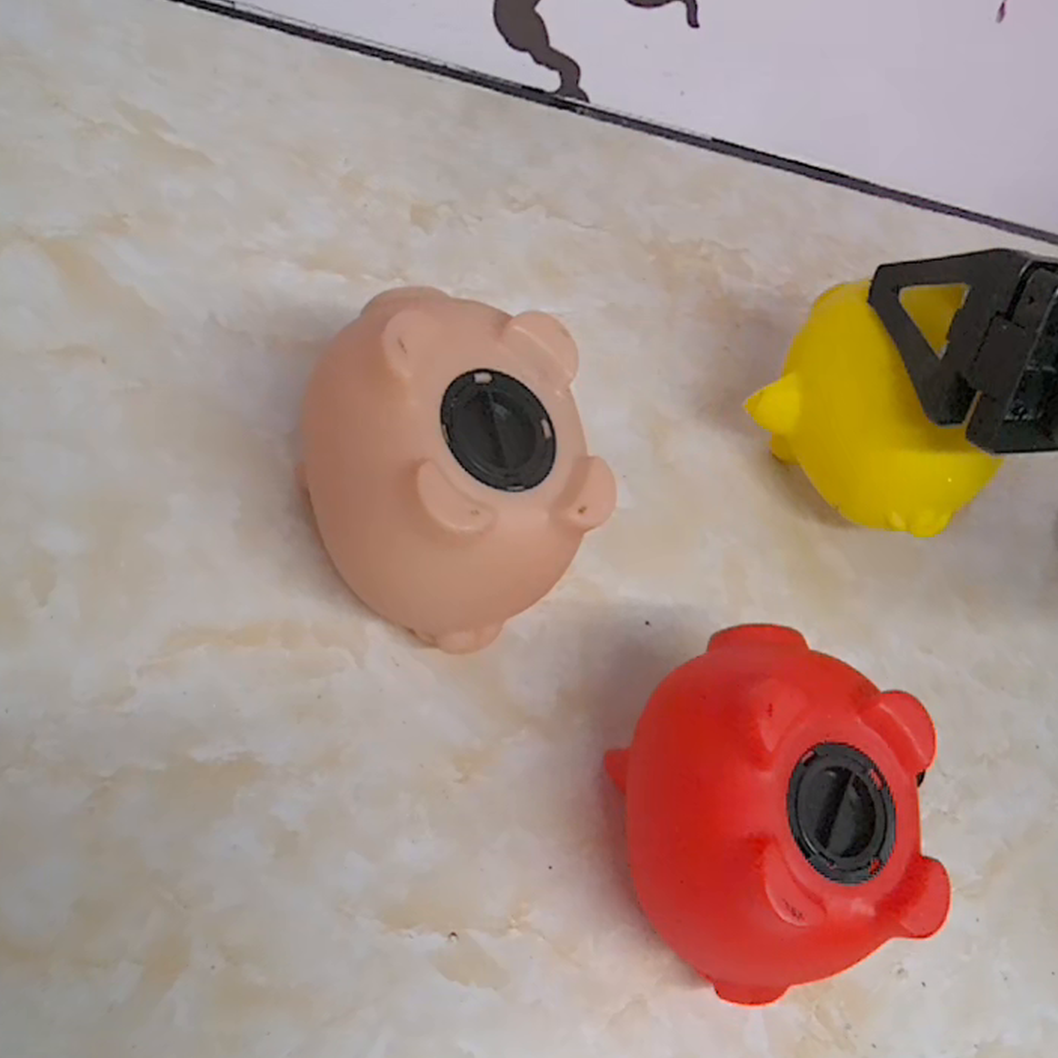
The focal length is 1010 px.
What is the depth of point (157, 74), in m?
0.493
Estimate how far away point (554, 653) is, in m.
0.428
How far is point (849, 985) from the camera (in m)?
0.409
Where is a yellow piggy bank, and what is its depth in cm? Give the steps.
Pixel: (896, 470)
Edges: (794, 339), (942, 529)
Size in the image = √((942 - 794)² + (529 - 339)²) = 241 px
True size ≈ 10.9 cm
Depth = focal length · true size / size in the image = 1010 · 10.9 / 241 = 45.7 cm
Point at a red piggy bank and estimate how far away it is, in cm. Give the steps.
Pixel: (775, 765)
Edges: (630, 864), (935, 737)
Size in the image = √((935 - 630)² + (864 - 737)²) = 330 px
True size ≈ 11.3 cm
Depth = focal length · true size / size in the image = 1010 · 11.3 / 330 = 34.6 cm
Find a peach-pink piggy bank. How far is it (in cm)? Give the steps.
Pixel: (464, 489)
Edges: (311, 505), (581, 426)
Size in the image = √((581 - 311)² + (505 - 426)²) = 281 px
True size ≈ 10.0 cm
Depth = focal length · true size / size in the image = 1010 · 10.0 / 281 = 35.9 cm
